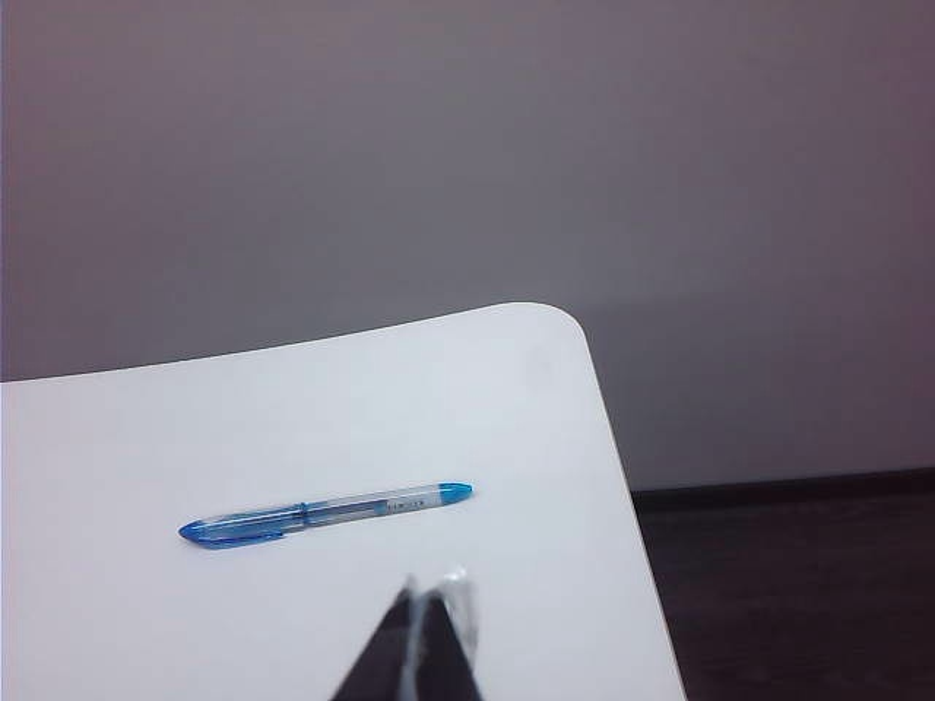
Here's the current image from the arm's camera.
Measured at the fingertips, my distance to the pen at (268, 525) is 28.3 cm.
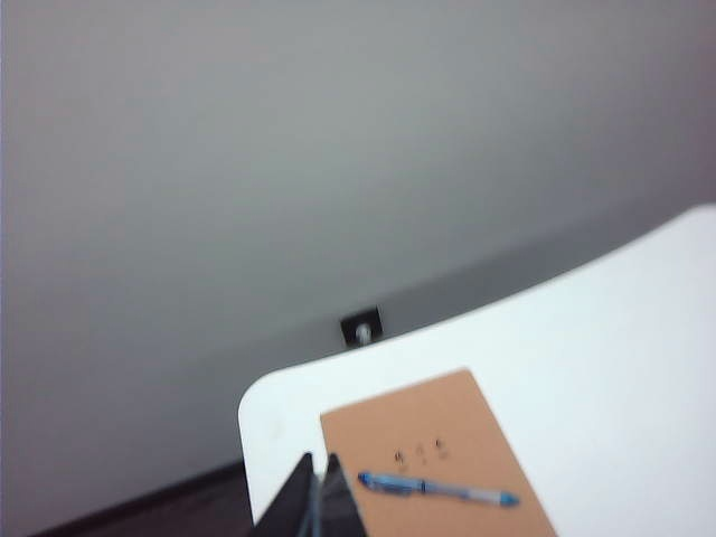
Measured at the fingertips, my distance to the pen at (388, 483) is 43.3 cm.
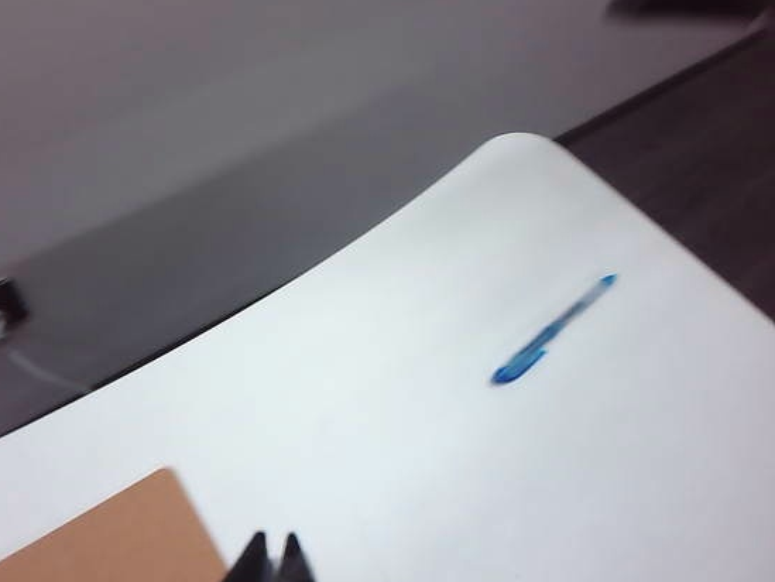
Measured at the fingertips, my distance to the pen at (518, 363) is 40.7 cm.
